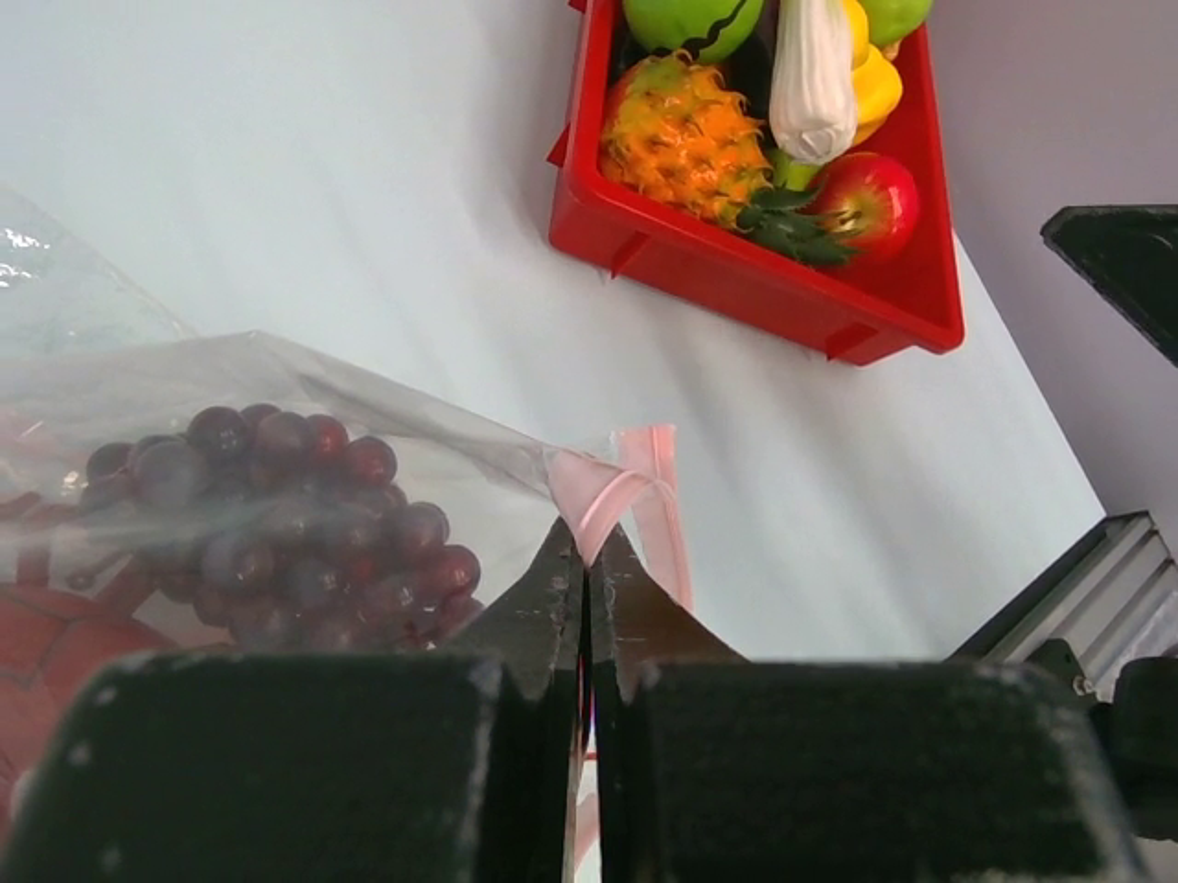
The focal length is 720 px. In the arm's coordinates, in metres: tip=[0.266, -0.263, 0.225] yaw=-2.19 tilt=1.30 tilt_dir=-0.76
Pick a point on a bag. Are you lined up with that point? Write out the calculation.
Bag: at (369, 414)
Where the gripper would land, going straight down: (392, 640)
Error right in the image ≈ -0.022 m
Error up in the image ≈ 0.103 m
Image right, in the arm's axes = (cos(yaw), sin(yaw)) = (cos(-2.19), sin(-2.19)) = (-0.580, -0.814)
Image up, in the arm's axes = (-sin(yaw), cos(yaw)) = (0.814, -0.580)
Move = error right × image right + error up × image up = -0.022 × (-0.580, -0.814) + 0.103 × (0.814, -0.580) = (0.097, -0.042) m
Goal = tip + move = (0.266, -0.263) + (0.097, -0.042) = (0.363, -0.305) m
Distance to move = √(0.097² + (-0.042)²) = 0.106 m
Lined up (within 0.02 m)? 0.106 ≥ 0.02, so no
